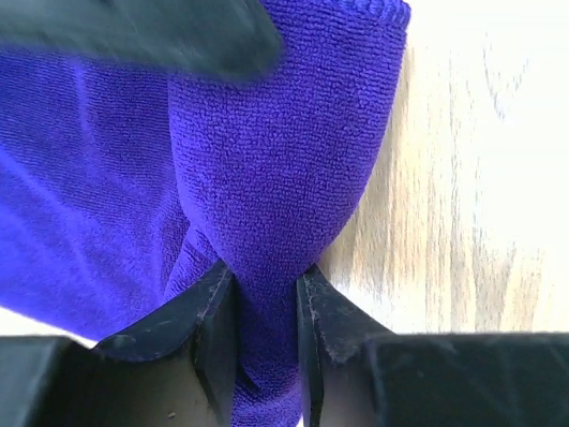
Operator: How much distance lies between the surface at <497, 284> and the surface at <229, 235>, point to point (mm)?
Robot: That's roughly 104mm.
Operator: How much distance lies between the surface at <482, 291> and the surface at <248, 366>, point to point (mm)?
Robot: That's roughly 92mm.
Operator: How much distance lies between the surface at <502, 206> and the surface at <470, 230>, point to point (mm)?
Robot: That's roughly 13mm.
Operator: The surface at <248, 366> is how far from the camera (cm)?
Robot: 13.2cm or so.
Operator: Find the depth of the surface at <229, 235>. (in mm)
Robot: 120mm or so.
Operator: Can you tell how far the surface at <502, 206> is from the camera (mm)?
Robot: It's 148mm away.
